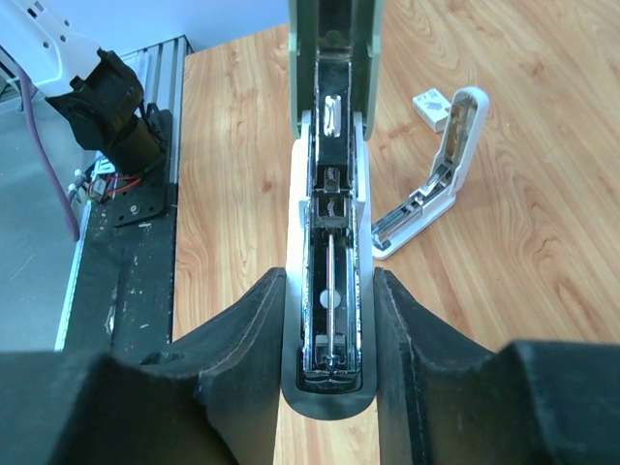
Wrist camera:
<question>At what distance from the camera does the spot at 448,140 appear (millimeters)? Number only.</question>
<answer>368</answer>
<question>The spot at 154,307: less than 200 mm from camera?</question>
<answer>no</answer>
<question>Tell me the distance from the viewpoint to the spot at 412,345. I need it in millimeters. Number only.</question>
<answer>79</answer>
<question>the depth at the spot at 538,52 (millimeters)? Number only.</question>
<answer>497</answer>
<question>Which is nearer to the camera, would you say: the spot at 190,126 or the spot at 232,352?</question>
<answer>spot at 232,352</answer>
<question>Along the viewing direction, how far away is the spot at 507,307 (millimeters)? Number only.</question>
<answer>344</answer>
